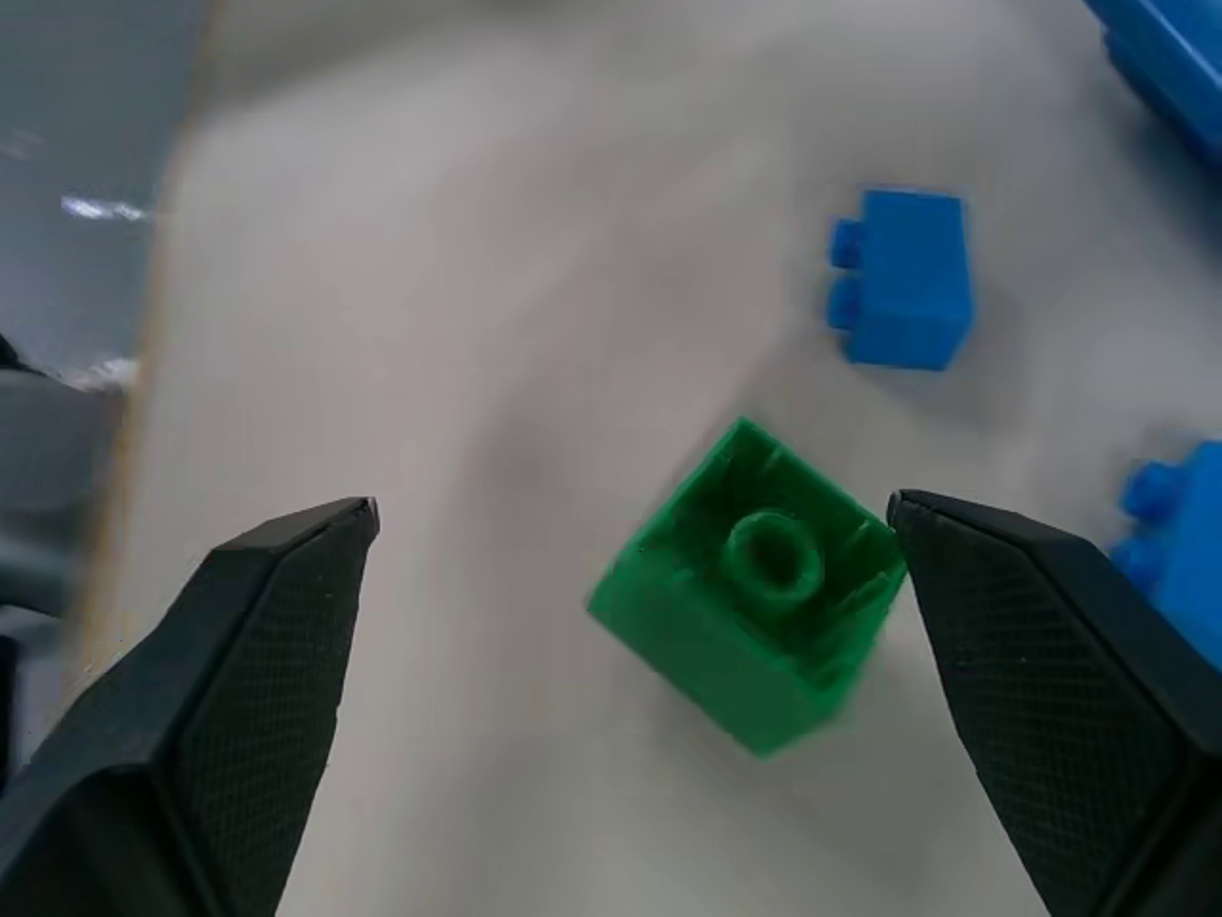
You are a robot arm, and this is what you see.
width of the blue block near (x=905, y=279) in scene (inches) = 0.9
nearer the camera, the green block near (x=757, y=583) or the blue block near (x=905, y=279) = green block
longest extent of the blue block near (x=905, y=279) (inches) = 1.3
